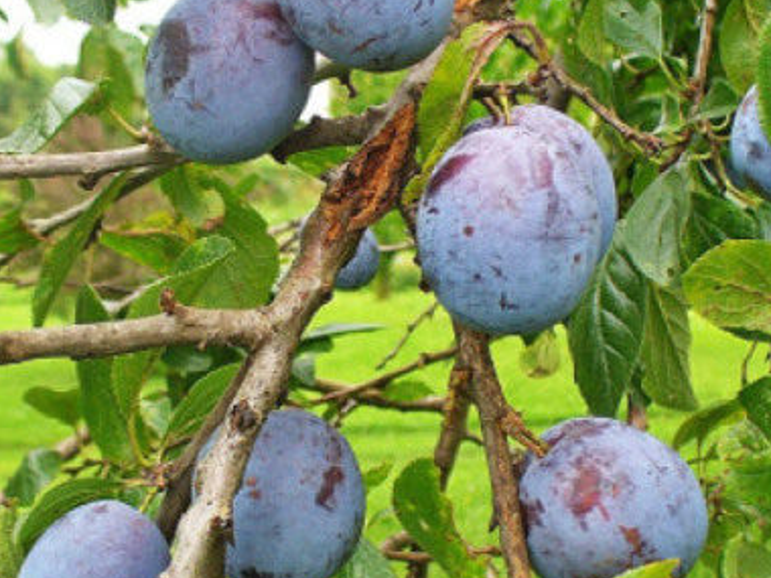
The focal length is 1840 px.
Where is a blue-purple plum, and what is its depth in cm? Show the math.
Pixel: (510, 230)
Edge pixels: (506, 333), (512, 126)
Size in the image = sqrt((512 - 506)^2 + (333 - 126)^2) = 207 px
Actual size ≈ 4.7 cm
Distance = focal length * actual size / size in the image = 1840 * 4.7 / 207 = 41.8 cm
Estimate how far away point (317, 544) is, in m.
0.447
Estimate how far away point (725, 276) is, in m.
0.436
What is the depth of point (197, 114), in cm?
45.8
